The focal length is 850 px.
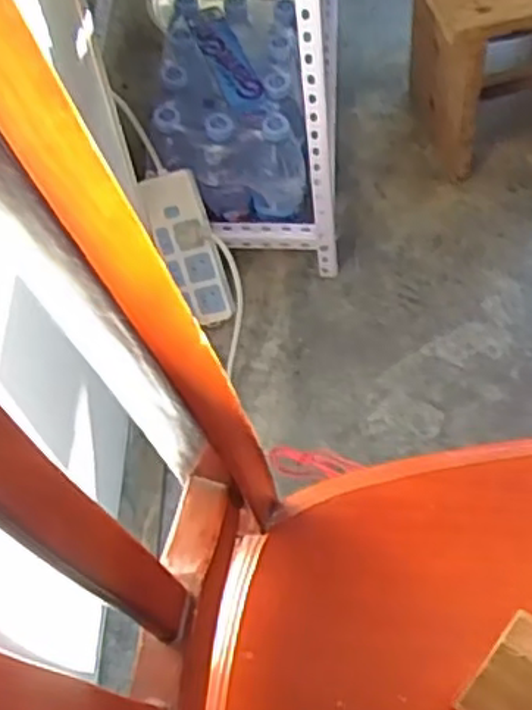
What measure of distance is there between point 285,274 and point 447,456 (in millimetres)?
625

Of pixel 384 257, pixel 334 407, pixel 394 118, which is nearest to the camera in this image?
pixel 334 407

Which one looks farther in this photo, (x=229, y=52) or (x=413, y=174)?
(x=413, y=174)

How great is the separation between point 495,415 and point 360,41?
66.8cm

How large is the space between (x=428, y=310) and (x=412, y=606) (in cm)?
64.9

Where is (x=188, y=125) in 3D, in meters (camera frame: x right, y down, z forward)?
(-0.091, -0.275, 1.050)

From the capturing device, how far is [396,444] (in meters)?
1.019

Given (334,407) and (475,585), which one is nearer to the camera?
(475,585)

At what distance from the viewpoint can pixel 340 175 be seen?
123.2 cm

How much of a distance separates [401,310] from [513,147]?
1.045ft

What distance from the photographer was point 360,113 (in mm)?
1287

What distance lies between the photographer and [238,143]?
1.036 m

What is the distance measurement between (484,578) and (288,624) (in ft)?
0.409

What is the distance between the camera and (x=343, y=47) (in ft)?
4.444

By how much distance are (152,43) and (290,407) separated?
0.689 m

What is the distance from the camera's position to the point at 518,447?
22.06 inches

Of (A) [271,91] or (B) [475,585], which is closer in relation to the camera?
(B) [475,585]

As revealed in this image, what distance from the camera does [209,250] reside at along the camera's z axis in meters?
1.060

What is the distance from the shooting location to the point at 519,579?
20.04 inches

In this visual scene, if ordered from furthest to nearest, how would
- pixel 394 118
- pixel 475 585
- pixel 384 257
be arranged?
1. pixel 394 118
2. pixel 384 257
3. pixel 475 585

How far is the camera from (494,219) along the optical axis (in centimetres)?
117.3

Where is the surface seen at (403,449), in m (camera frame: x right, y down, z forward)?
(0.169, 0.115, 1.019)

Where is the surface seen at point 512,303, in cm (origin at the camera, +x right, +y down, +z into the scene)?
(32.9, -6.8, 111.2)
